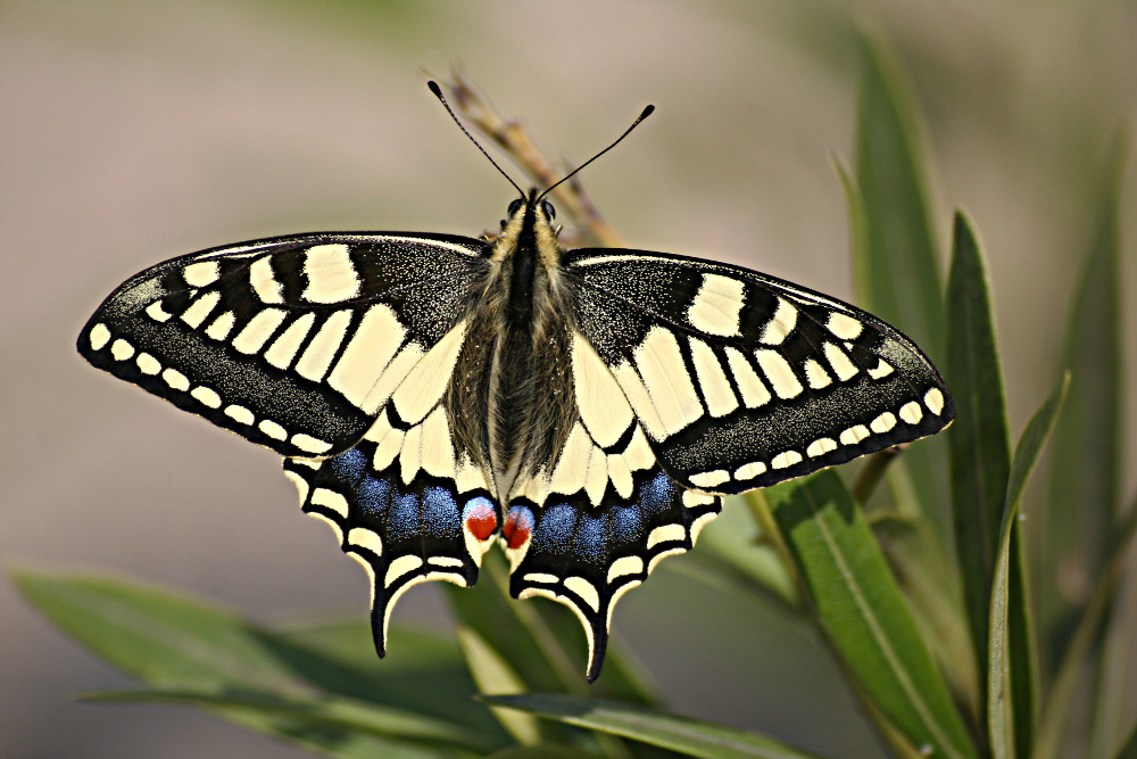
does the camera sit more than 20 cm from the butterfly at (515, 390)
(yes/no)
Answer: No.
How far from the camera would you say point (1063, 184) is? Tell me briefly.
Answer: In camera coordinates, point (1063, 184) has a depth of 14.8 cm.
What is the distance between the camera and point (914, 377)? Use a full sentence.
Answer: The distance from the camera to point (914, 377) comes out to 9.3 cm.
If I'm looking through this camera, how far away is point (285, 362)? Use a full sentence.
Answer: From where the picture was taken, point (285, 362) is about 10.5 cm away.
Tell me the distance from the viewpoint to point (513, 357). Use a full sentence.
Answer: In this image, the depth of point (513, 357) is roughly 11.5 cm.
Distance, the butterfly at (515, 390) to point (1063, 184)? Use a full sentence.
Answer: A string stretched from the butterfly at (515, 390) to point (1063, 184) would measure 7.7 cm.
